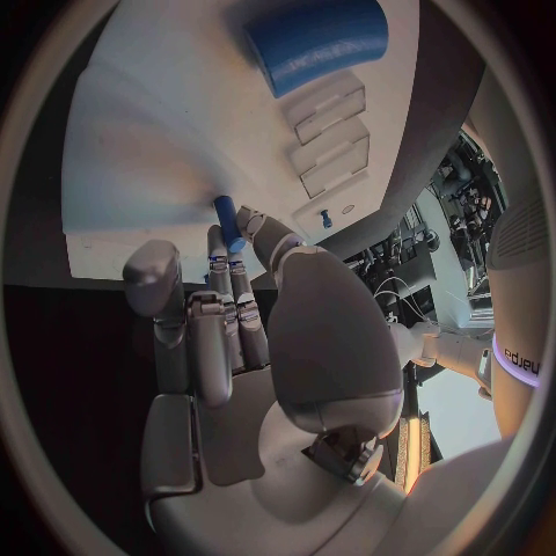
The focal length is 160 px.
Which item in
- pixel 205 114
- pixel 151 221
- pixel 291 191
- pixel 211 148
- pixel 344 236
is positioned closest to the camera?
pixel 205 114

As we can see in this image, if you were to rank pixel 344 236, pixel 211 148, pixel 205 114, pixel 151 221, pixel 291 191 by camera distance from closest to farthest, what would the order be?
pixel 205 114
pixel 211 148
pixel 151 221
pixel 291 191
pixel 344 236

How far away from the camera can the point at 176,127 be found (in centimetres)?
6.7

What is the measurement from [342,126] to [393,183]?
0.694 ft

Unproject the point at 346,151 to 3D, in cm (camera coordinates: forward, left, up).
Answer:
(10.6, -6.2, 8.5)

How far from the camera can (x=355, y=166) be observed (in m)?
0.12

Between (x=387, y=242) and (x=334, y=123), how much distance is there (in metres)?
0.87

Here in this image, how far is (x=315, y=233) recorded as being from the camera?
0.28m

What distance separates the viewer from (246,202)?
15.4 centimetres

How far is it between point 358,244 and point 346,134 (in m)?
0.51

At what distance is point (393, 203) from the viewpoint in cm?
29.0

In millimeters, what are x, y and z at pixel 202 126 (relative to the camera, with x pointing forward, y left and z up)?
(74, 45, 76)

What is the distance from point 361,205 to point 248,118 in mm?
235

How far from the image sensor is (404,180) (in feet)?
0.69

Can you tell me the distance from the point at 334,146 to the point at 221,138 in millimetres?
86

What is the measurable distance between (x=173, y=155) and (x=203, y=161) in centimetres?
2.3

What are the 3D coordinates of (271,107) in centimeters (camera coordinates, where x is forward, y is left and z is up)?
(7.8, 0.1, 8.9)

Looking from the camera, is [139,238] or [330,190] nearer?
[139,238]

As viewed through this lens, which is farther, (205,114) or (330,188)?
(330,188)

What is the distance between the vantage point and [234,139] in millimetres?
91

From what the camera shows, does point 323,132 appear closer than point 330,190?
Yes

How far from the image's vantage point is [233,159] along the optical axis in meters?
0.10

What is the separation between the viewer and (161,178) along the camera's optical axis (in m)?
0.09
